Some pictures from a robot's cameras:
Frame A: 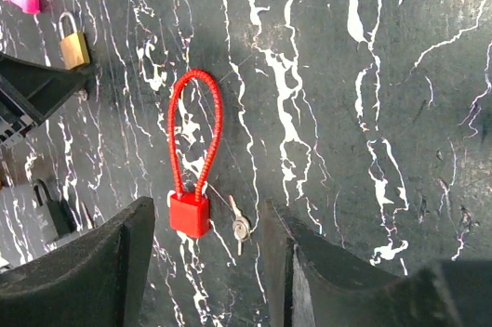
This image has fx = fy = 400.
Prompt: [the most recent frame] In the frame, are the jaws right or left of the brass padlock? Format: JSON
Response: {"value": "right"}

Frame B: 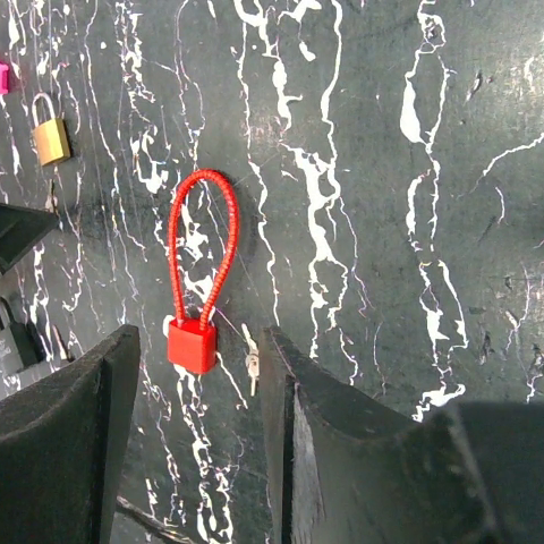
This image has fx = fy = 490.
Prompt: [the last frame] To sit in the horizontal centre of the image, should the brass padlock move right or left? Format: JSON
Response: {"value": "right"}

